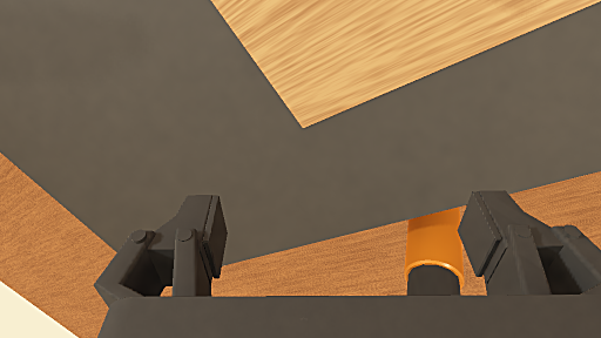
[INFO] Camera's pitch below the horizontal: 46 deg
